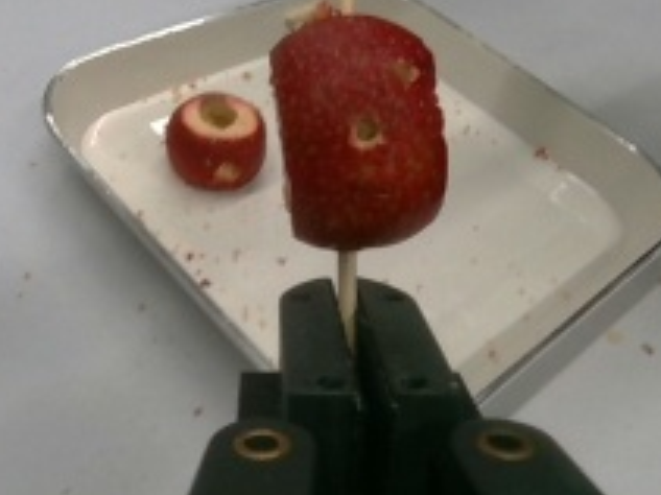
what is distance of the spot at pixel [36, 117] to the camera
About 20.8 centimeters.
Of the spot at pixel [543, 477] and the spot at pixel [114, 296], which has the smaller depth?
The spot at pixel [543, 477].
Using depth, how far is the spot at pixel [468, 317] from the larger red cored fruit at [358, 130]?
About 12.3 centimeters.
